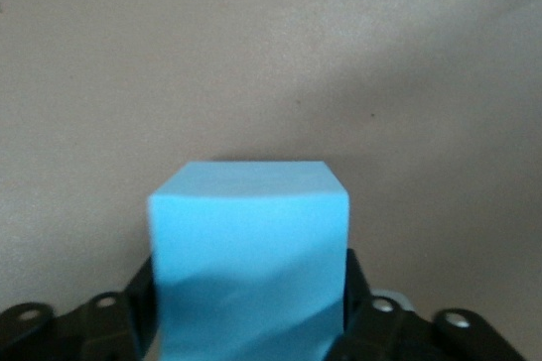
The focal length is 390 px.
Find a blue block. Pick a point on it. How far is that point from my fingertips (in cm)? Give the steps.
Where the fingertips would meet: at (254, 279), depth: about 16.4 cm
Blue block: at (248, 234), depth: about 12.3 cm
Forward = object depth - fingertip depth = 12.3 - 16.4 = -4.1 cm
Right of the fingertips: about 0.1 cm
Down from the fingertips: about -3.0 cm
Total distance = sqrt(forward^2 + right^2 + down^2) = sqrt((-4.1)^2 + 0.1^2 + (-3.0)^2) = 5.1 cm
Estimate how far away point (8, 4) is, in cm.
17.5
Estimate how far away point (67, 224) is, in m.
0.173
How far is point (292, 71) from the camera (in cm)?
19.4
